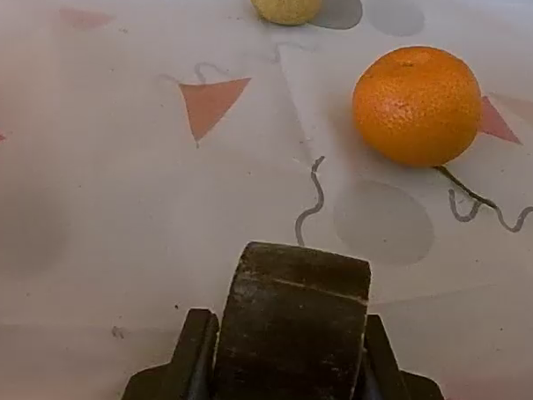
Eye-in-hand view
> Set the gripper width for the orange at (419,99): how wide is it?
~4 cm
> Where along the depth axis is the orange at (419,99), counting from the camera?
~15 cm
